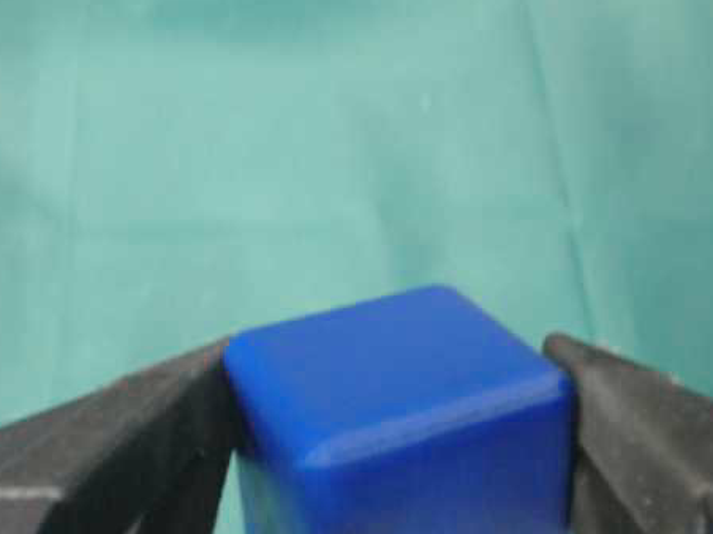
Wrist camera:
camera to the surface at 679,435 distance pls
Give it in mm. 102 millimeters
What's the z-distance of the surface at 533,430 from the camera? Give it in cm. 13.5 centimeters
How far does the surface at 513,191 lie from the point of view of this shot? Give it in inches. 18.9 inches
